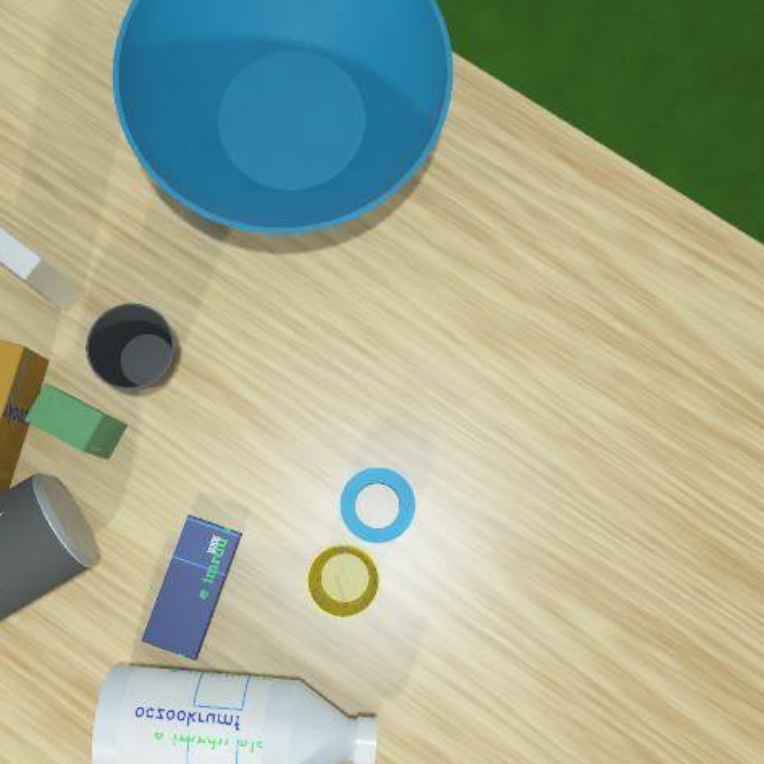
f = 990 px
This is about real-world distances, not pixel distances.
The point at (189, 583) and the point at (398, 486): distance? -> approximately 6 in
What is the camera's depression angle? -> approximately 81 degrees
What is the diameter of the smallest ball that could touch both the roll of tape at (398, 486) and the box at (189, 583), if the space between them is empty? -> approximately 3 in
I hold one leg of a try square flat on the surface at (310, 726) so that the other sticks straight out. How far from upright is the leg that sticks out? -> approximately 39 degrees
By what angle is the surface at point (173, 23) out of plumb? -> approximately 33 degrees
